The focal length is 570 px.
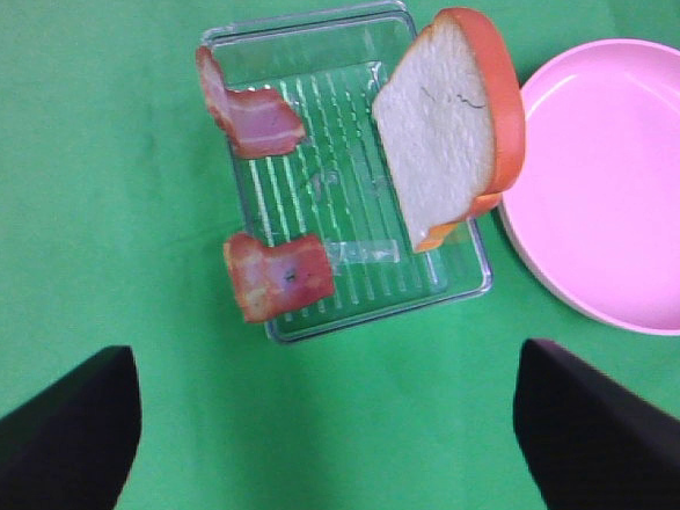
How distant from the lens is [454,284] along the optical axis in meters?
0.38

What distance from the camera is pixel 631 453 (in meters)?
0.08

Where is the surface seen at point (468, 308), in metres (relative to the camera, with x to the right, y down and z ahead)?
(0.085, 0.036, 0.383)

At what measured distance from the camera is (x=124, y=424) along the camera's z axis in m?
0.11

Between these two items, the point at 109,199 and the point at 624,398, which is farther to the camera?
the point at 109,199

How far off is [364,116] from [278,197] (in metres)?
0.09

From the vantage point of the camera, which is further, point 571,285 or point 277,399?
point 571,285

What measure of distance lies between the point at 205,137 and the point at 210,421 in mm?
179

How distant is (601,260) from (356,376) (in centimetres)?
19.1

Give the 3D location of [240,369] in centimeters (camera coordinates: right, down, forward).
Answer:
(-6.1, 6.9, 34.9)

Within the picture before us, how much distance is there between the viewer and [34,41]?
0.37 m

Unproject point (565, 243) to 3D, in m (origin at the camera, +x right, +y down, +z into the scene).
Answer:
(0.156, -0.008, 0.401)

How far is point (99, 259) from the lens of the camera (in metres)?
0.35

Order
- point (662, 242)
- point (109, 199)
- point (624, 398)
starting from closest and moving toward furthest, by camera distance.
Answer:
point (624, 398), point (109, 199), point (662, 242)

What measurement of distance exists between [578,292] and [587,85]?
15.3 cm

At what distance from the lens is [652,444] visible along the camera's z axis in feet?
0.27

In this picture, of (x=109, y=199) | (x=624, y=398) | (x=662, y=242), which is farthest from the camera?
(x=662, y=242)

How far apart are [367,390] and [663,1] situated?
39.3cm

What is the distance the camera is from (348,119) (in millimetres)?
395

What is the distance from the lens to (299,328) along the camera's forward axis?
35.9 centimetres

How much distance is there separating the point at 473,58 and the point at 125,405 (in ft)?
0.73

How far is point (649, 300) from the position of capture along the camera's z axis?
402 mm

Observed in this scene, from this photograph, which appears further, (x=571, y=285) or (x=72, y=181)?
(x=571, y=285)
